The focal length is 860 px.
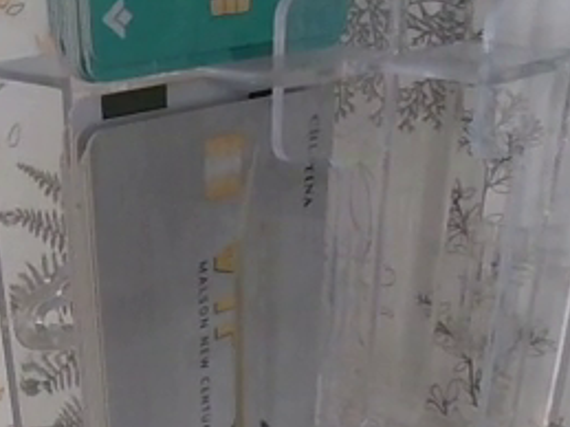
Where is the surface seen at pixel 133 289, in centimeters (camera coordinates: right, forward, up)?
(-2.7, 14.9, -1.3)

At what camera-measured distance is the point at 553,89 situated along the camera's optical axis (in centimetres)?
18.9

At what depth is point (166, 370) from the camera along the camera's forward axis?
16.1cm

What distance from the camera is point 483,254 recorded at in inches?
8.19

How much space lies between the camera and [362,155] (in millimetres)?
219

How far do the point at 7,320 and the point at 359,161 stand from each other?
6.94 inches

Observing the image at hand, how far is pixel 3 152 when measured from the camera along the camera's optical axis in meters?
0.302

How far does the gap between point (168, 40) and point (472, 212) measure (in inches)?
3.94

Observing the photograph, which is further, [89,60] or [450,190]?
[450,190]

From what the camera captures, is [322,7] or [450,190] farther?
[450,190]

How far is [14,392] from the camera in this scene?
0.335 m

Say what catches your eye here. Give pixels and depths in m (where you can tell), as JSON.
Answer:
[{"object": "grey-white card", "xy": [163, 329], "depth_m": 0.157}, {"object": "clear tray", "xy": [549, 241]}]

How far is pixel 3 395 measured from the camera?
348 mm

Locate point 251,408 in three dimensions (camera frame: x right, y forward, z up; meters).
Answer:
(-0.007, 0.171, -0.040)

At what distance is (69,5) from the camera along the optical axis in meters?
0.122

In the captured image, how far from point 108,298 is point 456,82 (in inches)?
3.87

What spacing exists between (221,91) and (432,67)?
0.247 feet
